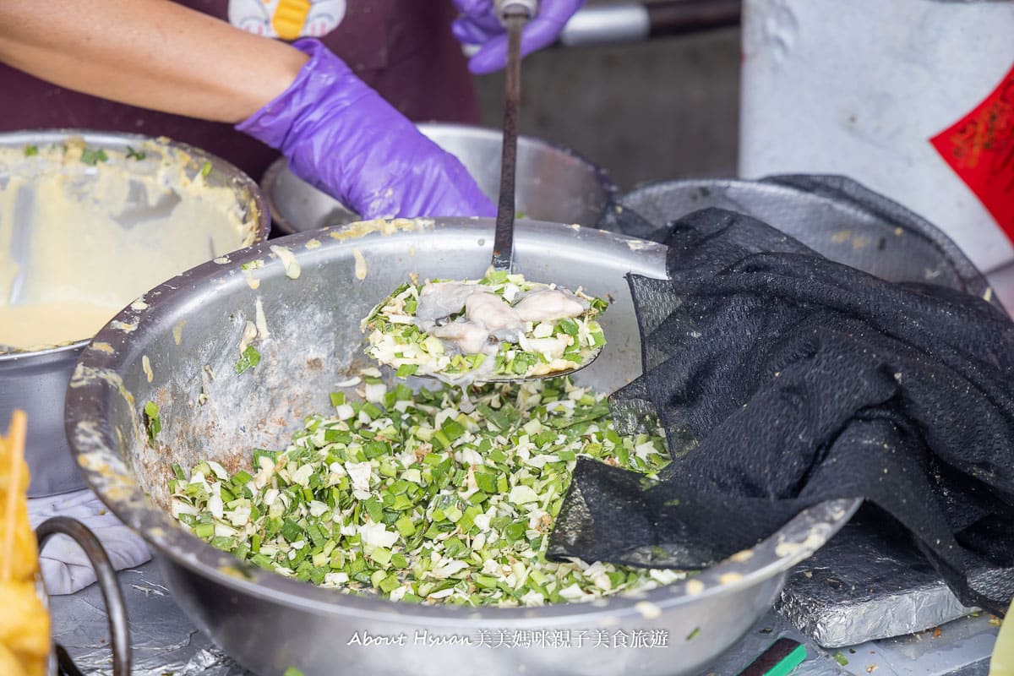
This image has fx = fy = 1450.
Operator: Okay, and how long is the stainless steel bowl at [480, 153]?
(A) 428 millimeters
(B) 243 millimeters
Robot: (B)
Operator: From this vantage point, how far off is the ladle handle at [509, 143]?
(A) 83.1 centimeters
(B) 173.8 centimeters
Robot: (A)
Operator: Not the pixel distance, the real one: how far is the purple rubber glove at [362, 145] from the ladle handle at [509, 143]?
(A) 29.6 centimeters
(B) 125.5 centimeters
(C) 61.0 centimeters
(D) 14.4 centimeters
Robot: (D)
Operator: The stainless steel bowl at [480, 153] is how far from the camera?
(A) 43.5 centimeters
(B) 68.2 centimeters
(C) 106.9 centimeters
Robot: (C)
